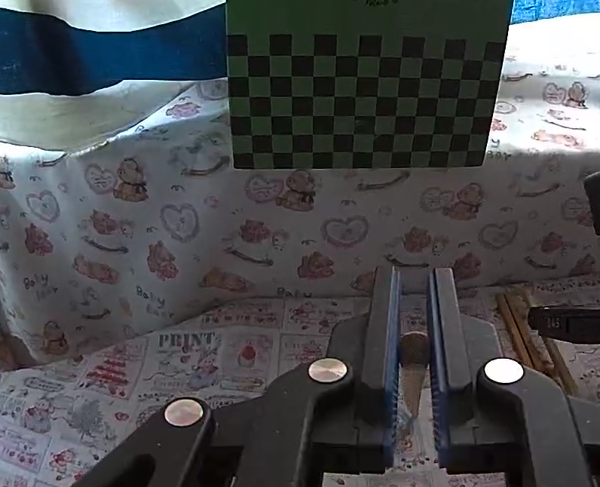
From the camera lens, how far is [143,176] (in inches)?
13.33

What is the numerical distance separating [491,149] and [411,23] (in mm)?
132

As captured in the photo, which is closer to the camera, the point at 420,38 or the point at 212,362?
the point at 420,38

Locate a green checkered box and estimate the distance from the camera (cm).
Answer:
(368, 65), 26.0 cm

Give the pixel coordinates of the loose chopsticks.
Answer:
(523,329)

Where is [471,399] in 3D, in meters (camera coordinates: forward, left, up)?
(0.075, -0.028, -0.028)

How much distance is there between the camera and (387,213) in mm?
355

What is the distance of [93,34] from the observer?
0.940 feet

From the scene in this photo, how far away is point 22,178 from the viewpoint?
1.127 feet

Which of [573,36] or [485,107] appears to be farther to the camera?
[573,36]

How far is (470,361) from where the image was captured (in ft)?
0.274

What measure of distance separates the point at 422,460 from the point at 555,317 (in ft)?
0.430

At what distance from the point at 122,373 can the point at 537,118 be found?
0.433 metres

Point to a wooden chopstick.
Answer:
(414, 356)

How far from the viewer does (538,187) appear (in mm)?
342

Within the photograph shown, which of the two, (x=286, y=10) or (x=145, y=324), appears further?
(x=145, y=324)

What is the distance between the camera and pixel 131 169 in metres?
0.335

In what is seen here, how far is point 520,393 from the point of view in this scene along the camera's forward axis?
6.9 cm

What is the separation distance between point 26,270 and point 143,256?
0.128 m

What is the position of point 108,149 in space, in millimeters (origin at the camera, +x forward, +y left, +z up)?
(333, 151, 65)
